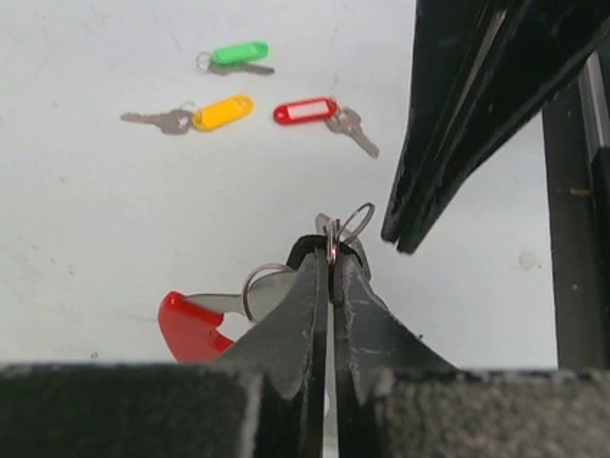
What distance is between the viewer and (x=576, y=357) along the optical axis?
0.313 m

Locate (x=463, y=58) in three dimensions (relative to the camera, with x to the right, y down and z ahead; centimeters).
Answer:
(3.5, -3.7, 11.8)

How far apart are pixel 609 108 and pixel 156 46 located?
14.57 inches

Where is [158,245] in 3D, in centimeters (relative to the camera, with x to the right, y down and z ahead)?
(-9.0, 1.0, 35.5)

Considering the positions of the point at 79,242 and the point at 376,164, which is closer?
the point at 79,242

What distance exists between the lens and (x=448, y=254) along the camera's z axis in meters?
0.349

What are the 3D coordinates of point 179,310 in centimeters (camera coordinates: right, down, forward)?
(-4.1, 2.6, 18.8)

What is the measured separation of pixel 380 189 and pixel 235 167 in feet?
0.333

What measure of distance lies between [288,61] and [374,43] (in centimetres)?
7.8

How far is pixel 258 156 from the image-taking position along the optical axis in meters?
0.399

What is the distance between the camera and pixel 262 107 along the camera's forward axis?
1.407 ft

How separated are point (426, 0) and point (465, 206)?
0.902 ft

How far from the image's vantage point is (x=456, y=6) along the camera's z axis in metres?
0.111

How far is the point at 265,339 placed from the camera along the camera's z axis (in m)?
0.091

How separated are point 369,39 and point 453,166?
1.230ft

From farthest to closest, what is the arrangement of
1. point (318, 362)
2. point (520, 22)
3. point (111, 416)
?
1. point (520, 22)
2. point (318, 362)
3. point (111, 416)

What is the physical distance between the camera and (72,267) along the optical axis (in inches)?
13.62

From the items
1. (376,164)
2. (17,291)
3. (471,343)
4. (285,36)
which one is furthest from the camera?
(285,36)

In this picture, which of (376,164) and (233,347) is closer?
(233,347)

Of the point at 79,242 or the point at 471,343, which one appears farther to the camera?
the point at 79,242

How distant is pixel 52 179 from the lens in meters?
0.387

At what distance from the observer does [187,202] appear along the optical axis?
1.229 ft

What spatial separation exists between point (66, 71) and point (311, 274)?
1.329 feet
